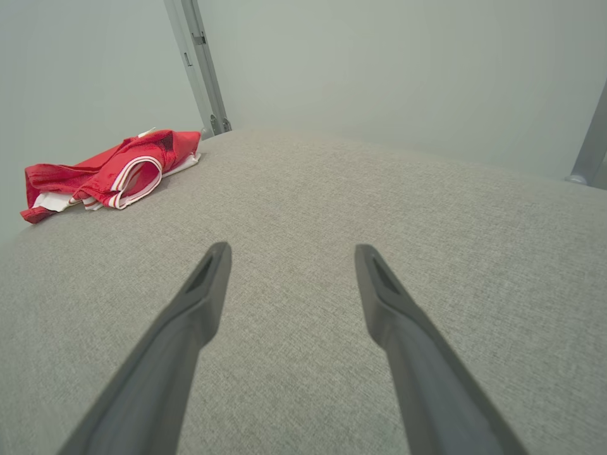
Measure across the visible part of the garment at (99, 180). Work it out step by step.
Real size ≈ 27.2 cm
Endpoints: (27, 202), (198, 151)
Size in the image = √((198 - 27)² + (202 - 151)²) = 178 px
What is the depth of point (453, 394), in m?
0.061
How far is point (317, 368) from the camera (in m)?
0.181
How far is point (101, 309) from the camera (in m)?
0.263
